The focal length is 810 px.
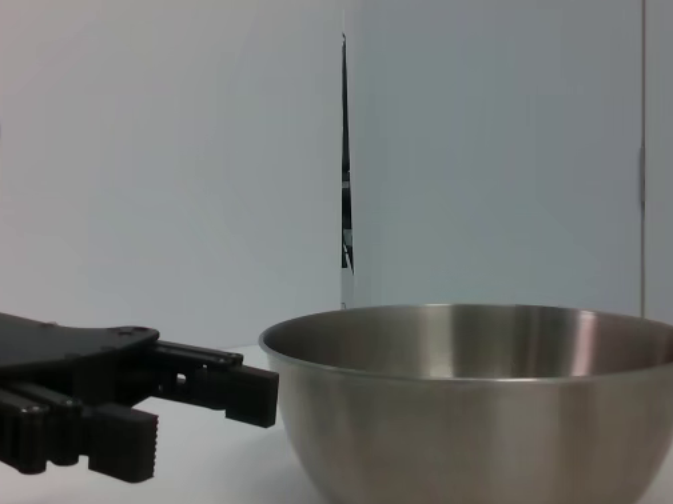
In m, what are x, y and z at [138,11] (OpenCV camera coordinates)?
(-0.193, -0.236, 0.797)

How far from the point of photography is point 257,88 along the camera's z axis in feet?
2.91

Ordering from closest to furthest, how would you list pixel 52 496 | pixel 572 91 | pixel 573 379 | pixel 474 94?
pixel 573 379 → pixel 52 496 → pixel 572 91 → pixel 474 94

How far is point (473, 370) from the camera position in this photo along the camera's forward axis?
0.50 metres

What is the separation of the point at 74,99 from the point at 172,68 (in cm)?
10.8

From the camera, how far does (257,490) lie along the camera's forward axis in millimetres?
452

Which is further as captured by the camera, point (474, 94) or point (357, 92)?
point (357, 92)

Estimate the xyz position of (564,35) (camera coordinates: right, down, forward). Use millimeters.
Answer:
(201, -192, 713)

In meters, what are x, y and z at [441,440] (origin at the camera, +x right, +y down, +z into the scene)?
(0.042, 0.076, 0.325)

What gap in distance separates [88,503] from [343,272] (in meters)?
0.58

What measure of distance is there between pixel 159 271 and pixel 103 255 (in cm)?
6.2

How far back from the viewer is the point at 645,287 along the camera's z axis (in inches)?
26.40

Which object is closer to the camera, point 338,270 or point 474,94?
point 474,94

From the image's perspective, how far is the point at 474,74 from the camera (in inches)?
31.57

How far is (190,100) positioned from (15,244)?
22.5 centimetres

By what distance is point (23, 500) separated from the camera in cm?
43.8

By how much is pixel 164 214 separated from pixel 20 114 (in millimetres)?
168

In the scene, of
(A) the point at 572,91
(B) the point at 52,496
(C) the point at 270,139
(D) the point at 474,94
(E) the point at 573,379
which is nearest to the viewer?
(E) the point at 573,379

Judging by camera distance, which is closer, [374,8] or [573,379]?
[573,379]

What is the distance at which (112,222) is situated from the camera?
0.80 m

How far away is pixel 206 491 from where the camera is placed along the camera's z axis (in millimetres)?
452

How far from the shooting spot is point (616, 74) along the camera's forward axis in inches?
26.53

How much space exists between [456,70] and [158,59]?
0.983 feet
